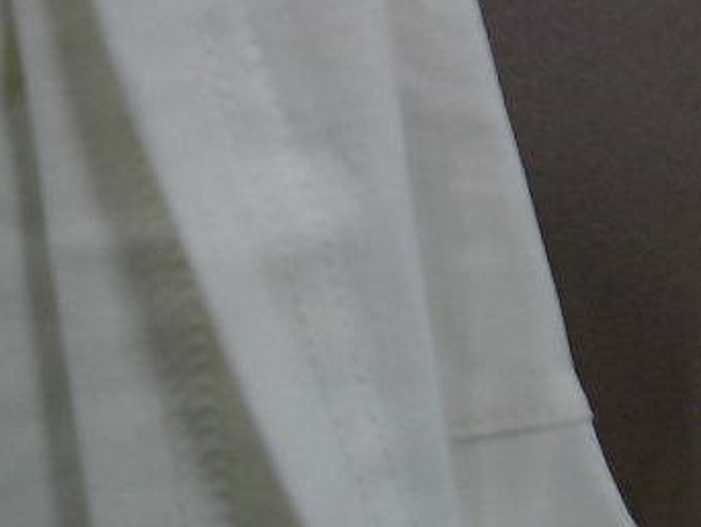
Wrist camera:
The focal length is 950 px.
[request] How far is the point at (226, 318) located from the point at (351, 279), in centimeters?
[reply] about 1.9 centimeters
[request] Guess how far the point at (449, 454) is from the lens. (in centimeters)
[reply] about 15.1 centimeters
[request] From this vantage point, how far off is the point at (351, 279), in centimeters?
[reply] about 13.9 centimeters
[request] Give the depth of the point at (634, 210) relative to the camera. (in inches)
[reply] about 6.3 inches
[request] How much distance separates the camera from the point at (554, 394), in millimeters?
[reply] about 156 millimeters
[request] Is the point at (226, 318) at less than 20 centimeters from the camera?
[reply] yes
